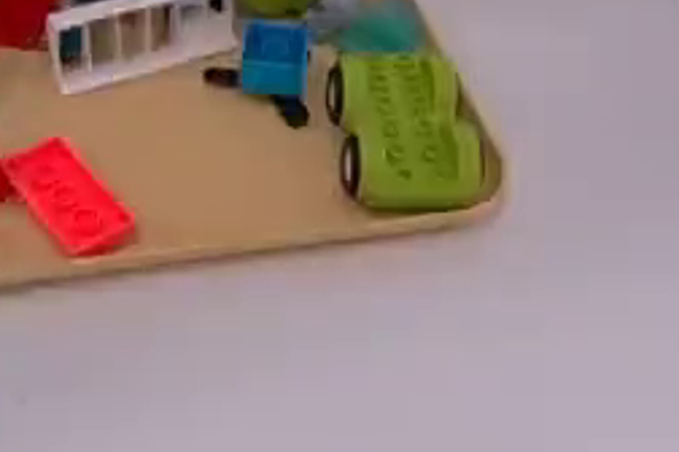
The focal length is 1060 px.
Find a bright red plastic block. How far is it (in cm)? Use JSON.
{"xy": [66, 197], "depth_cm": 46.0}
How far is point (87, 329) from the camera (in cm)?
42.9
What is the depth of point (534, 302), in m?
0.454
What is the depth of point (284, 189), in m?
0.488
